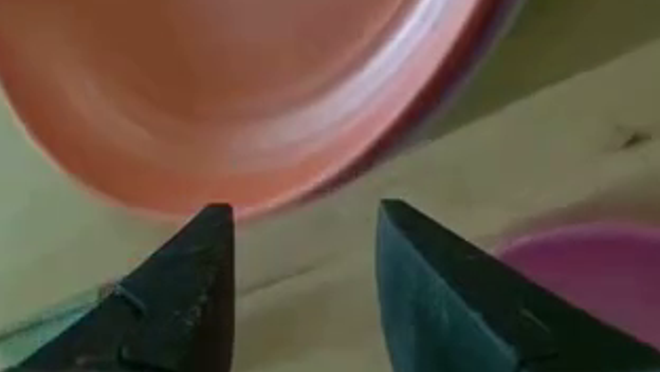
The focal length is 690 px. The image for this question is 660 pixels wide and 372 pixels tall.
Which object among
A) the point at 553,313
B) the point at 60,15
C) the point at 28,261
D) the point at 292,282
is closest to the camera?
the point at 553,313

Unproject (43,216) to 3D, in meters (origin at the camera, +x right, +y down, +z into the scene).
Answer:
(-0.119, 0.013, 0.274)

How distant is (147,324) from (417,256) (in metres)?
0.035

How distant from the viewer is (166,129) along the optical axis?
191 mm

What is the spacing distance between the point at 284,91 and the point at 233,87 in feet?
0.054

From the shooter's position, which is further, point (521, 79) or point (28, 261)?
point (28, 261)

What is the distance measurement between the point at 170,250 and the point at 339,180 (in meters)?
0.068

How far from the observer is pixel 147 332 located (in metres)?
0.065

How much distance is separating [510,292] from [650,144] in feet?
0.815

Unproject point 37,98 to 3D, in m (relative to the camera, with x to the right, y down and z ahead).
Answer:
(-0.091, -0.027, 0.202)

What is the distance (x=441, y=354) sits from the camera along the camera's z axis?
81mm

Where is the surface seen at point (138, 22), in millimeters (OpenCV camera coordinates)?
(-57, -49, 195)

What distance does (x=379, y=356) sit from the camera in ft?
1.240

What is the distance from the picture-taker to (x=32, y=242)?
0.280 metres

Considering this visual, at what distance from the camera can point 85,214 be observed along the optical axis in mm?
260

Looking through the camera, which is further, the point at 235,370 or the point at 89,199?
the point at 235,370

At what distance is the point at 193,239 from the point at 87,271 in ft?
0.643

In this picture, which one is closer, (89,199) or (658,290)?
(89,199)

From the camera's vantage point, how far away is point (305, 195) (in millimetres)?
152

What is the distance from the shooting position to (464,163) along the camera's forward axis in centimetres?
33.8

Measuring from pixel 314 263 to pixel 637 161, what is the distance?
17.1 centimetres

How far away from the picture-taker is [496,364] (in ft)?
0.226

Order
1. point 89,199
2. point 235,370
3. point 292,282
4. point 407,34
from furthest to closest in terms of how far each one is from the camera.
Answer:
1. point 235,370
2. point 292,282
3. point 89,199
4. point 407,34
